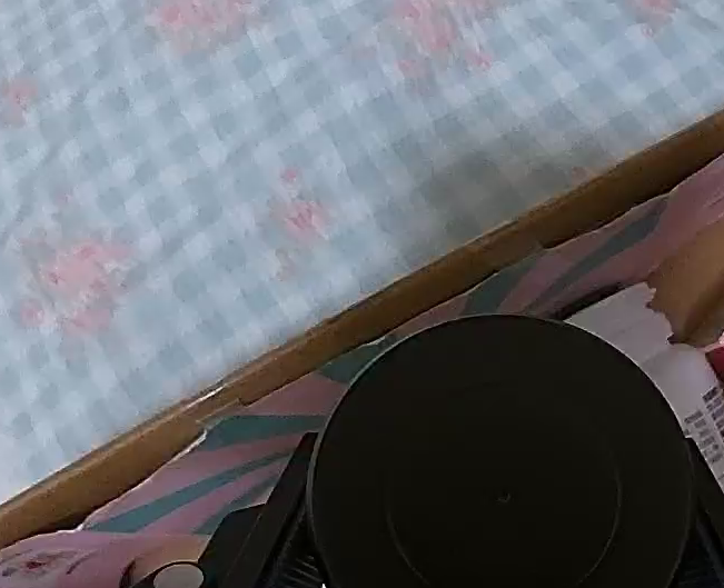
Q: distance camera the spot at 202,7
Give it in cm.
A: 26.2 cm
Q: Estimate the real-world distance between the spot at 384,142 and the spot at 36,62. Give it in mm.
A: 168 mm
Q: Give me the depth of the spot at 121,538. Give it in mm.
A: 163 mm
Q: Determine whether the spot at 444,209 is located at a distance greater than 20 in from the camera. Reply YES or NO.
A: NO
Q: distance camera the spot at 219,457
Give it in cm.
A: 15.1 cm
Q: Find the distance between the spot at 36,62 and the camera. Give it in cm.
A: 27.0 cm
